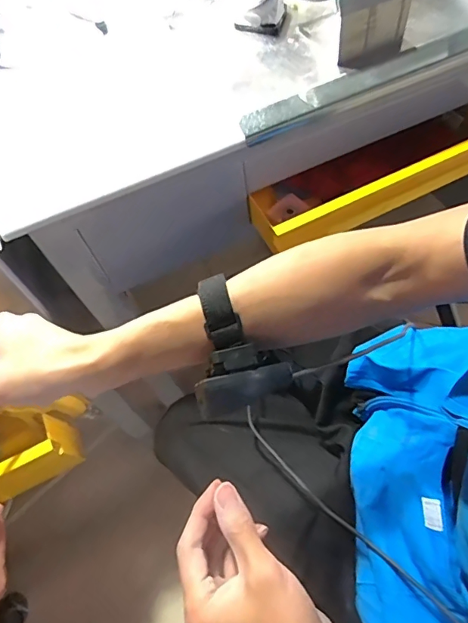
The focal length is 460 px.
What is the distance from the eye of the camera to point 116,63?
2.035 feet

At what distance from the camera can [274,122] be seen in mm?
523

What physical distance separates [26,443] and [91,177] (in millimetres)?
421

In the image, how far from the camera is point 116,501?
1.31m

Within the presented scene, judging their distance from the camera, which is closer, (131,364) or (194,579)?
(194,579)

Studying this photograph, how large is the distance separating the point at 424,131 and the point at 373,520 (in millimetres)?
570

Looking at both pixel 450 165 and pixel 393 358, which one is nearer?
pixel 393 358

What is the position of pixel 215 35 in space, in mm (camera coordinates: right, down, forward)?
(-25, -371, 589)

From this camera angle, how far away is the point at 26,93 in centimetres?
59.7

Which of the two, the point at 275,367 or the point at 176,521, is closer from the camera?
the point at 275,367

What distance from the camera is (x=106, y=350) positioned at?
13.17 inches

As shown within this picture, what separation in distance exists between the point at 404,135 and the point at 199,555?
642mm

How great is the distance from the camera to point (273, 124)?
0.52m

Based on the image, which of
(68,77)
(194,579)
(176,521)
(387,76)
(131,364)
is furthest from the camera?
(176,521)

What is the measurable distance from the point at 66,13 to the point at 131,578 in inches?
52.93

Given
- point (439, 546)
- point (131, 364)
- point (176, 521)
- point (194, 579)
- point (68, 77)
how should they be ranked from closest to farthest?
point (194, 579), point (131, 364), point (439, 546), point (68, 77), point (176, 521)

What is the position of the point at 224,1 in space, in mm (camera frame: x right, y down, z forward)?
(-12, -401, 562)

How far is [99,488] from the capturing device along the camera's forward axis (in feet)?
4.23

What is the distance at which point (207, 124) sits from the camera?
0.61 m

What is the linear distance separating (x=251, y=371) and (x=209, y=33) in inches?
19.31

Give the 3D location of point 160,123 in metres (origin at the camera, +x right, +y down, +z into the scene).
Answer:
(-0.102, -0.263, 0.623)

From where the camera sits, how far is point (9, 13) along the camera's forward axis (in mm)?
613

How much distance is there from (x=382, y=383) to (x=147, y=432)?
703 mm
